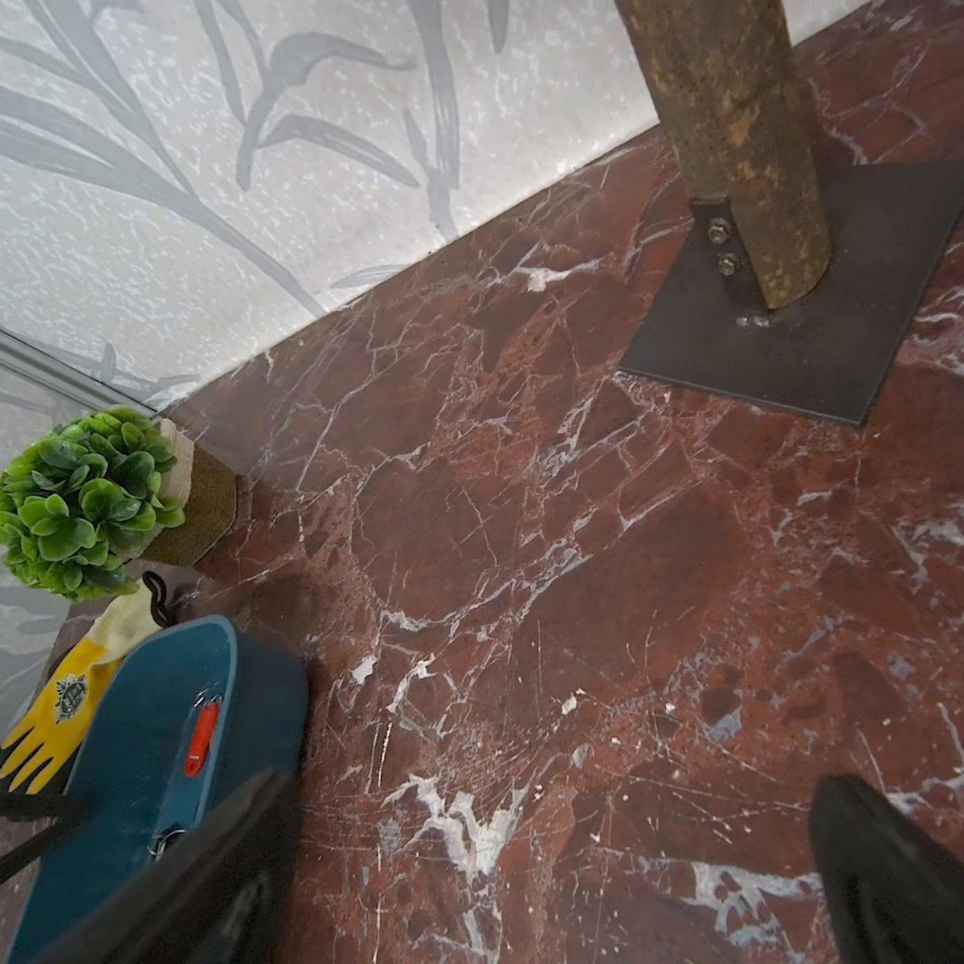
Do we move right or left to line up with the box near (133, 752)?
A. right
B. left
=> B. left
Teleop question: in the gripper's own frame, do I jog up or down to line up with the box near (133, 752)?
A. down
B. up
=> A. down
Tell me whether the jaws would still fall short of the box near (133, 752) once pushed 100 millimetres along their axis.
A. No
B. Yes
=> B. Yes
